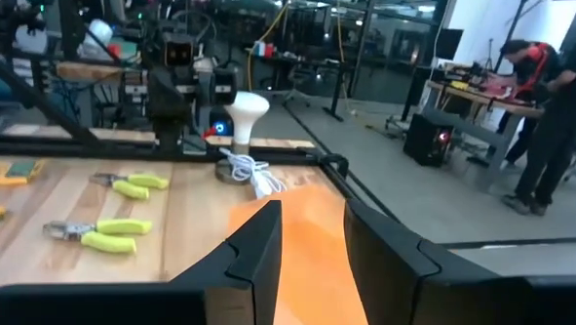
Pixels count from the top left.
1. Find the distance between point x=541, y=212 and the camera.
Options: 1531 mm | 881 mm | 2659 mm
2659 mm
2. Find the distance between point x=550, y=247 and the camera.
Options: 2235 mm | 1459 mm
2235 mm
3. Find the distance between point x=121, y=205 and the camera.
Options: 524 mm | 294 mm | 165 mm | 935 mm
524 mm
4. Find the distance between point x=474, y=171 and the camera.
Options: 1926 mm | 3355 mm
3355 mm
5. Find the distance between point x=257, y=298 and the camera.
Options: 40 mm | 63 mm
63 mm
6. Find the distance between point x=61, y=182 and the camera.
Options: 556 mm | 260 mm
556 mm
